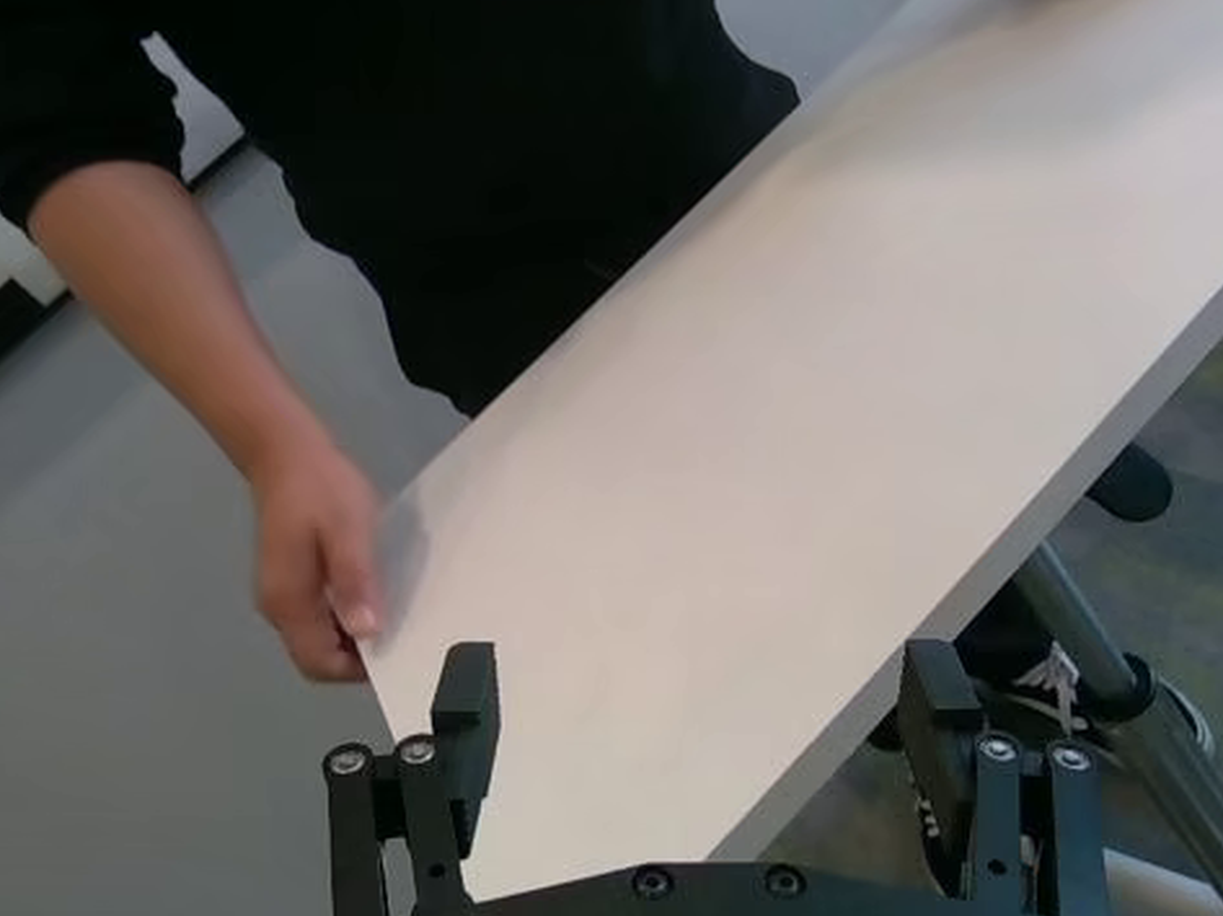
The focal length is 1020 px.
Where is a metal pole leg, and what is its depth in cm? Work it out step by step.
Location: (1154, 741)
Opposite edges: (1138, 777), (1192, 738)
Size in pixels = sqrt((1192 - 1138)**2 + (777 - 738)**2) = 67 px
Real size ~ 4.4 cm
Depth = focal length * real size / size in pixels = 1020 * 4.4 / 67 = 67.0 cm
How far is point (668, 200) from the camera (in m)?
0.761
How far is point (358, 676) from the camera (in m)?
0.535
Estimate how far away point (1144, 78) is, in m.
0.444
